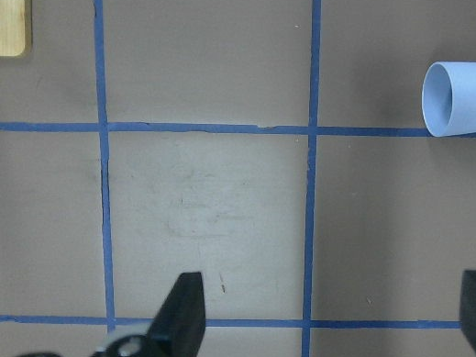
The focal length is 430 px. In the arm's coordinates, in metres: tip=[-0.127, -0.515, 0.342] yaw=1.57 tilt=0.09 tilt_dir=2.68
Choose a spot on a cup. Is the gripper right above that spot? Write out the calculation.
Cup: at (468, 96)
Where the gripper would land: (306, 170)
Offset right in the image ≈ 0.157 m
Offset up in the image ≈ 0.079 m
Image right, in the arm's axes = (cos(yaw), sin(yaw)) = (cos(1.57), sin(1.57)) = (0.001, 1.000)
Image up, in the arm's axes = (-sin(yaw), cos(yaw)) = (-1.000, 0.001)
Move = offset right × image right + offset up × image up = 0.157 × (0.001, 1.000) + 0.079 × (-1.000, 0.001) = (-0.079, 0.157) m
Target = tip + move = (-0.127, -0.515) + (-0.079, 0.157) = (-0.206, -0.358) m
Length of the move = √((-0.079)² + 0.157²) = 0.176 m
Lined up (within 0.02 m)? 0.176 ≥ 0.02, so no
